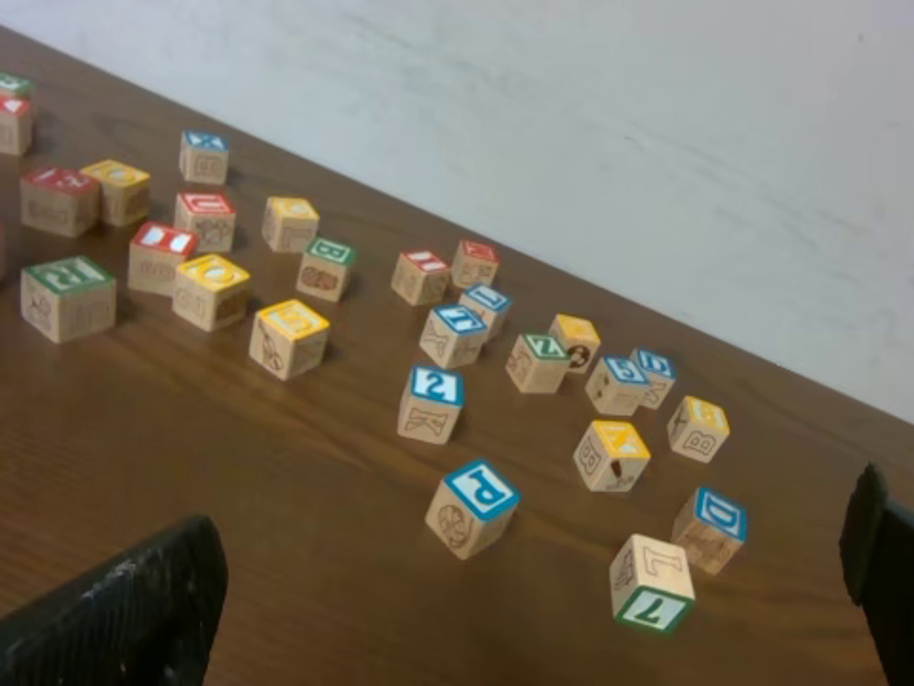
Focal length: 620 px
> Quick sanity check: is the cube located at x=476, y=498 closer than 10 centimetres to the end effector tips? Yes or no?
no
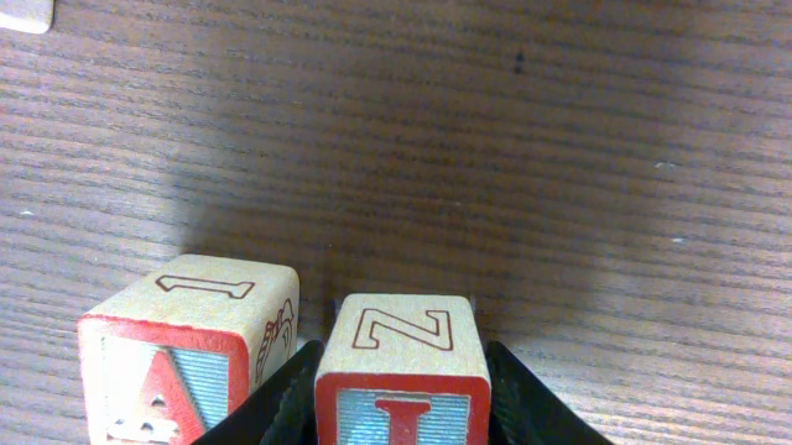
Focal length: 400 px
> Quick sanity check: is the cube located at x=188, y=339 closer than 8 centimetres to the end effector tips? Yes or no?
yes
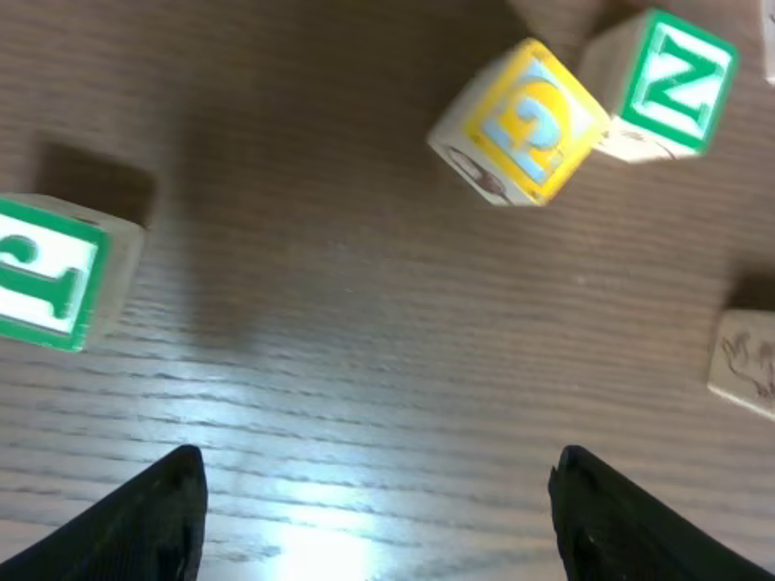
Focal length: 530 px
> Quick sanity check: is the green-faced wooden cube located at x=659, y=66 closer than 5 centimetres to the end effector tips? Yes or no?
no
